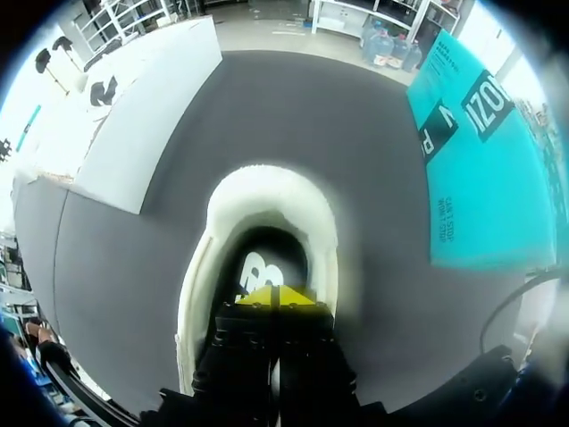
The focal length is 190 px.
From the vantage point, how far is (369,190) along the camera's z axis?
17.9 centimetres

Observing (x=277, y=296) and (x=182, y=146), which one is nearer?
(x=277, y=296)

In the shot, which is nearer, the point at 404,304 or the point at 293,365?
the point at 293,365

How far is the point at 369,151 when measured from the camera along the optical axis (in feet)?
0.627

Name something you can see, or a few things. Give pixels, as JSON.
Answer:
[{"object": "white sneaker", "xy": [265, 191]}, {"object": "printed insole", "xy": [260, 269]}]

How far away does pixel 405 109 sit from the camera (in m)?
0.215

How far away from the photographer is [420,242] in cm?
16.7

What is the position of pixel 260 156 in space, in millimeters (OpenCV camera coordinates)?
(-24, -58, 186)

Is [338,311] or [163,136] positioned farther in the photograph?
[163,136]

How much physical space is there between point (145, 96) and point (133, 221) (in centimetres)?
13.9

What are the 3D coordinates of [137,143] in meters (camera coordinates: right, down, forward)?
(-0.149, -0.072, 0.139)

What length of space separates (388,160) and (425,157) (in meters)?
0.066

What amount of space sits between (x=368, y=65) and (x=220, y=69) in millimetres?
257

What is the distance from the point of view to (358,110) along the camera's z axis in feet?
0.680

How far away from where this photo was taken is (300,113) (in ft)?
0.663

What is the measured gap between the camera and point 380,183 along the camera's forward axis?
18.2cm

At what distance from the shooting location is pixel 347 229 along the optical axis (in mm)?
169

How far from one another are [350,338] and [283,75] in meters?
0.337
